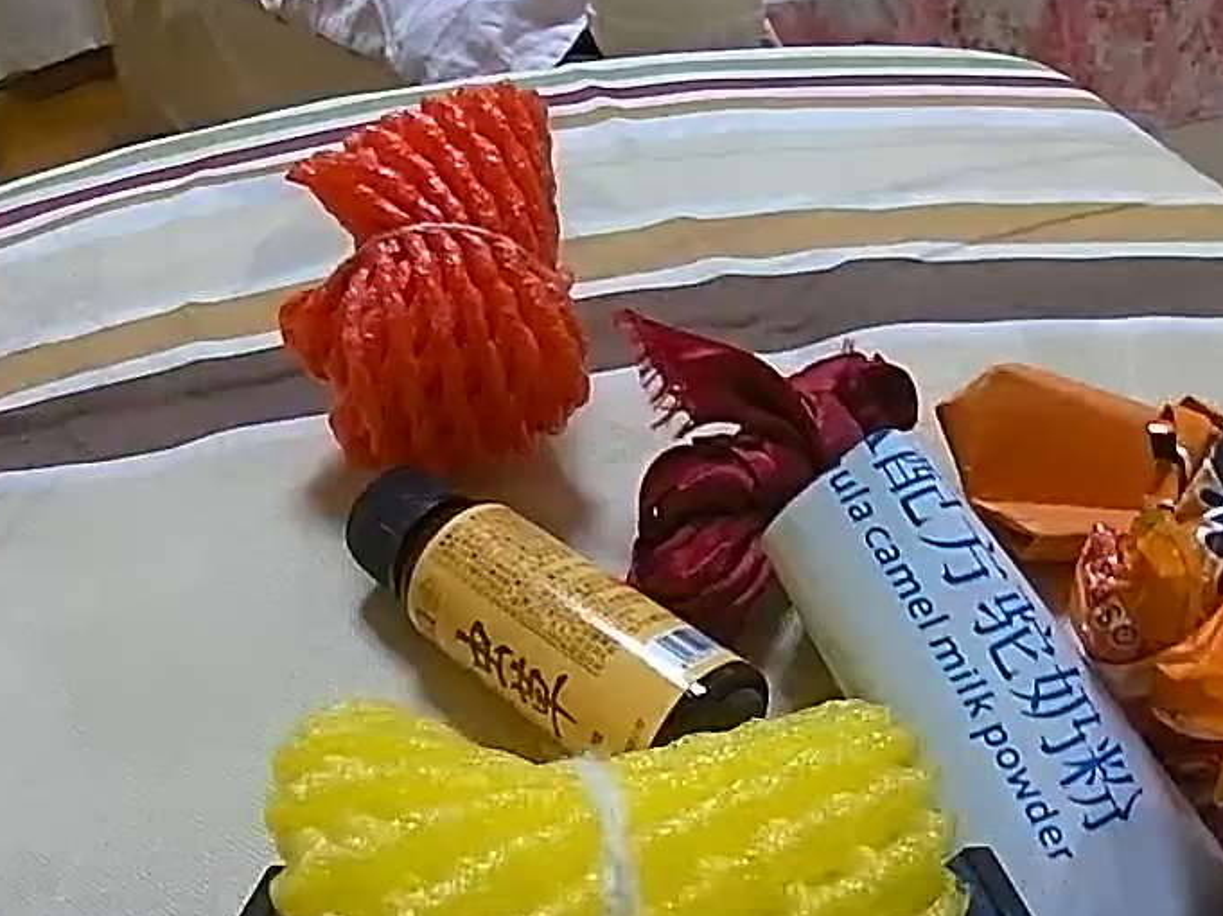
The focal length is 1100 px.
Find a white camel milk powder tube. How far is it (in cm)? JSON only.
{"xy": [990, 710], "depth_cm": 13.0}
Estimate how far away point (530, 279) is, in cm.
17.4
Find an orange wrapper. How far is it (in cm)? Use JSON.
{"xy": [1170, 570], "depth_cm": 12.5}
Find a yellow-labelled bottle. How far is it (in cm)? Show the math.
Pixel: (546, 638)
Endpoints: (501, 698), (589, 563)
Size in the image = sqrt((589 - 501)^2 + (698 - 563)^2) = 161 px
True size: about 2.2 cm
Distance = focal length * true size / size in the image = 1100 * 2.2 / 161 = 15.0 cm
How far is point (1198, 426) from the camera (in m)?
0.137
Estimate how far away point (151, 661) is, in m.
0.168
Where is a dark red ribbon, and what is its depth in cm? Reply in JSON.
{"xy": [737, 476], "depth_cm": 16.3}
